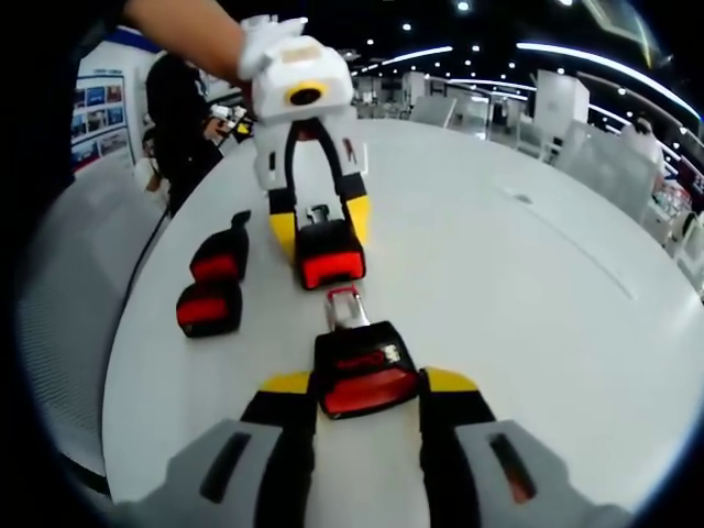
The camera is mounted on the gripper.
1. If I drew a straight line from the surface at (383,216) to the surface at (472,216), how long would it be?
12.0 cm.
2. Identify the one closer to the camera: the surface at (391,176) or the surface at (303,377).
The surface at (303,377).
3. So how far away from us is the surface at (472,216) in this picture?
27.5 cm.
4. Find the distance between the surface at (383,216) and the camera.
27.4 cm.
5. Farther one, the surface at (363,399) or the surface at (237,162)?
The surface at (237,162).
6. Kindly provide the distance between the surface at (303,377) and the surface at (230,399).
6.5 cm.
